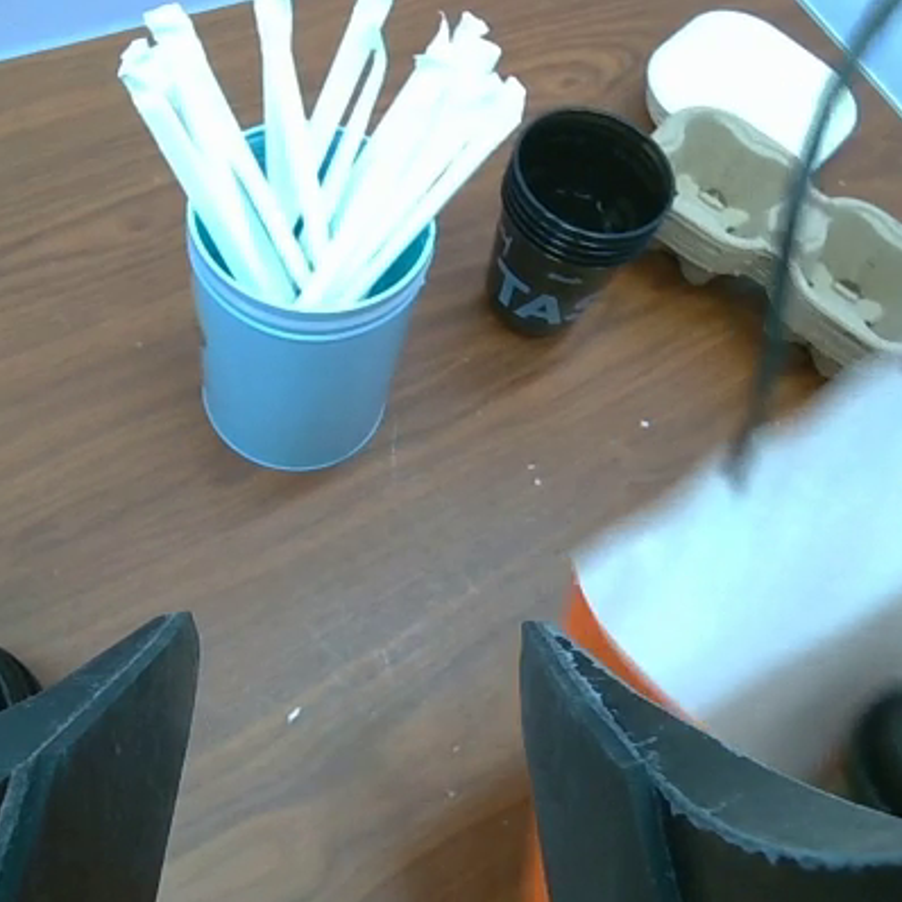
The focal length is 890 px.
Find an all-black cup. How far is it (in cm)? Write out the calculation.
Position in the image: (588, 180)
Endpoints: (512, 325), (623, 120)
Span in pixels = √((623 − 512)² + (325 − 120)²) = 233 px
Physical span ≈ 13.0 cm
Distance = focal length × physical span / span in pixels = 890 × 13.0 / 233 = 49.7 cm
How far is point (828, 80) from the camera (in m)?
0.659
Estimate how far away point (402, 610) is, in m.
0.479
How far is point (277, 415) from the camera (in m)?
0.446
